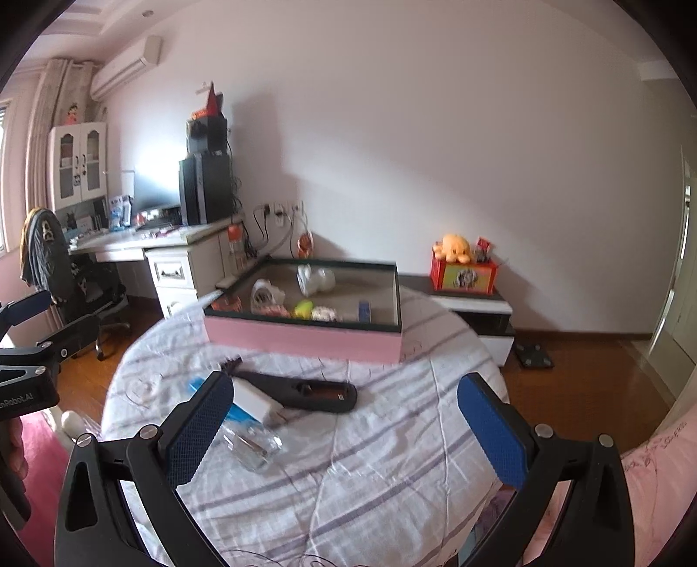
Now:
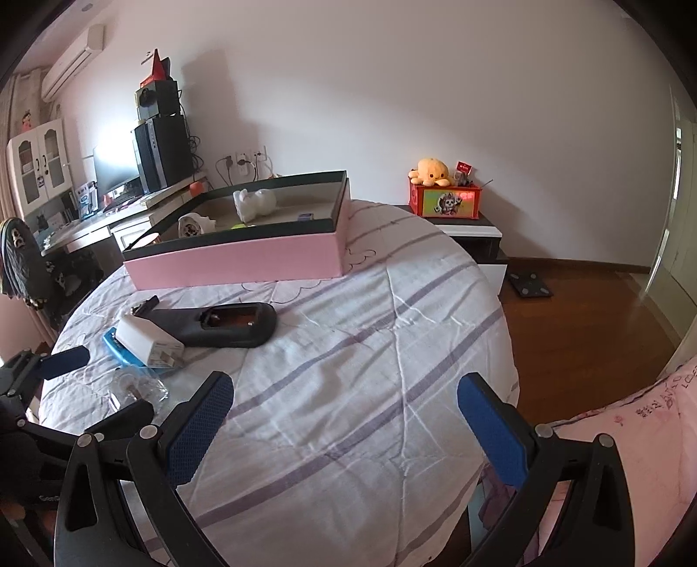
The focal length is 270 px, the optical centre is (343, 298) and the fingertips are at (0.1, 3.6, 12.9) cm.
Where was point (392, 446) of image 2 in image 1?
[440, 478]
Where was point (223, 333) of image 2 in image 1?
[317, 401]
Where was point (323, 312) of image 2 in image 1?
[390, 392]
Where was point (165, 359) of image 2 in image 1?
[273, 417]
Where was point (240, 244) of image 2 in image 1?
[321, 330]
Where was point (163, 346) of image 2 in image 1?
[275, 408]
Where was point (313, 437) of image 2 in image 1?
[394, 473]
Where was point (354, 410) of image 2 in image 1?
[417, 457]
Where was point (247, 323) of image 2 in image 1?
[337, 397]
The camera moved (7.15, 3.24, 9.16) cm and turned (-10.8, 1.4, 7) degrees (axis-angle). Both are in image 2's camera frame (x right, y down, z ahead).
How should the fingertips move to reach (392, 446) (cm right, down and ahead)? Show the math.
In image 1: (440, 478)
Lens distortion: too large to triangulate
Depth ≈ 12.1 cm
Right of the camera ≈ 2.5 cm
Down from the camera ≈ 7.5 cm
From the fingertips = (right, down, depth) - fingertips = (2.5, 7.5, 12.1) - (0.1, 3.6, 12.9) = (2.4, 3.9, -0.8) cm
Between the fingers? no
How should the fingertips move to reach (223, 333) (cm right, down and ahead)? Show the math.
In image 1: (317, 401)
Lens distortion: too large to triangulate
Depth ≈ 19.2 cm
Right of the camera ≈ -9.2 cm
Down from the camera ≈ 2.7 cm
From the fingertips = (right, down, depth) - fingertips = (-9.2, 2.7, 19.2) - (0.1, 3.6, 12.9) = (-9.3, -0.9, 6.3) cm
Between the fingers? no
